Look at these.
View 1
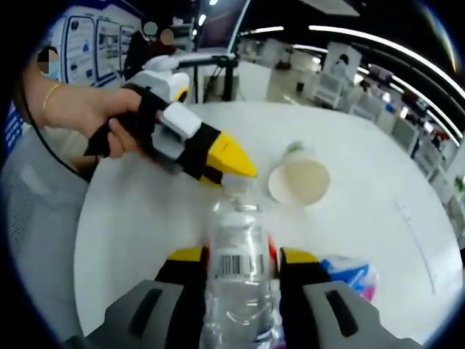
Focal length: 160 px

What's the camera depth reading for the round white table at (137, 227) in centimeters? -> Approx. 15.0 cm
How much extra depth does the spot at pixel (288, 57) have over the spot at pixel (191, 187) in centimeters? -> Approx. 332.2 cm
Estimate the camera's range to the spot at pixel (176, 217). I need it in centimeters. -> Approx. 16.7 cm
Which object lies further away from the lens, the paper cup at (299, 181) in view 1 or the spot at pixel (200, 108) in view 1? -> The spot at pixel (200, 108) in view 1
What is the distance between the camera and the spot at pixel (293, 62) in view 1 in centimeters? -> Approx. 358.3 cm
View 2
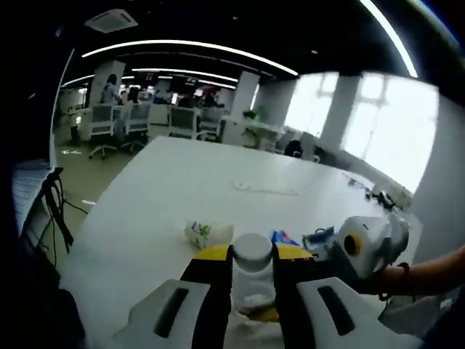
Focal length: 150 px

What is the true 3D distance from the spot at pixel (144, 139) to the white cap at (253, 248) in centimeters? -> Approx. 309.3 cm
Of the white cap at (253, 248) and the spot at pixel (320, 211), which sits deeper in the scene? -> The spot at pixel (320, 211)
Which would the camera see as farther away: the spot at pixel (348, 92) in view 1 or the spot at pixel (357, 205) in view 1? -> The spot at pixel (348, 92) in view 1
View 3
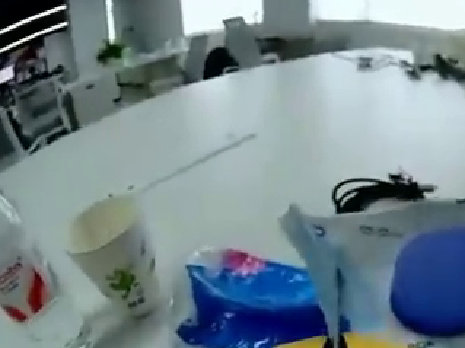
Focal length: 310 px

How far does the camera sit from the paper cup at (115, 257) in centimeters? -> Approx. 20.4 cm
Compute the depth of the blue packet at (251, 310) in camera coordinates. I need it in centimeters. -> Approx. 20.2 cm
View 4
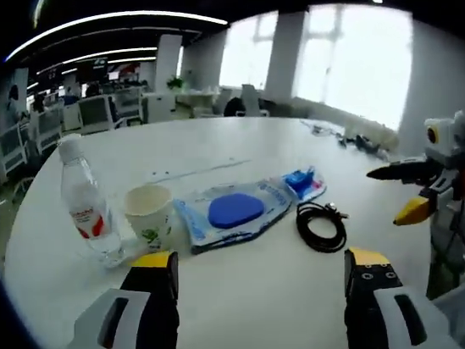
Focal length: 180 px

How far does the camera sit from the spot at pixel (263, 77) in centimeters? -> Approx. 303.2 cm
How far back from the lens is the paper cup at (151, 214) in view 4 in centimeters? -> Approx. 19.1 cm
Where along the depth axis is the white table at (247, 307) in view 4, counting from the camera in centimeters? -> Approx. 17.1 cm
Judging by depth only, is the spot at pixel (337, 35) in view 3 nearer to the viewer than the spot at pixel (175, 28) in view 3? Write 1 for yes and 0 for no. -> 1
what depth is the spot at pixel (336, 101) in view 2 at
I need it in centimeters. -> Approx. 263.6 cm
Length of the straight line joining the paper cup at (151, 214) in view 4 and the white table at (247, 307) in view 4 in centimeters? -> Approx. 15.6 cm
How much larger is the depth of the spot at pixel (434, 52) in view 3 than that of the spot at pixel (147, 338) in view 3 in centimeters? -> Approx. 90.2 cm
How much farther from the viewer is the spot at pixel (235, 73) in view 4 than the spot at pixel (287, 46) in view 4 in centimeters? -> Approx. 125.2 cm
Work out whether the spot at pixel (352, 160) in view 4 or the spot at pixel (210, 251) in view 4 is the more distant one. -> The spot at pixel (352, 160) in view 4
